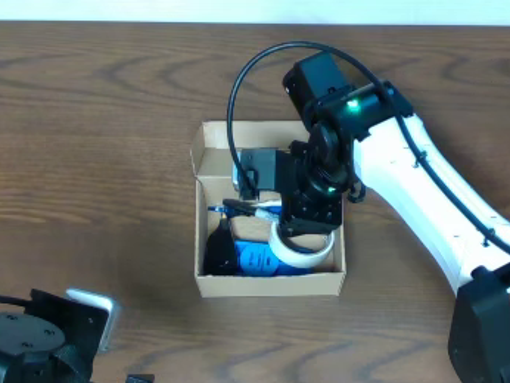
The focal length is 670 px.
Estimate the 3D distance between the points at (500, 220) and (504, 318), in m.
0.08
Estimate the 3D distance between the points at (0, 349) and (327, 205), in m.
0.46
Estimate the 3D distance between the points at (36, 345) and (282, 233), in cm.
46.2
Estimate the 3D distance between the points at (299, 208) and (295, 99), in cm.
12.3
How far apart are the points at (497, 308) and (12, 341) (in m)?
0.33
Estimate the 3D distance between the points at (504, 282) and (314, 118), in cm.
28.0
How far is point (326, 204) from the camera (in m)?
0.78
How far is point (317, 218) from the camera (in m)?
0.77
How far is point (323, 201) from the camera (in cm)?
76.5
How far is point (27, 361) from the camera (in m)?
0.41
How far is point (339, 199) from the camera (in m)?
0.79
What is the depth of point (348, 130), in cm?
60.1
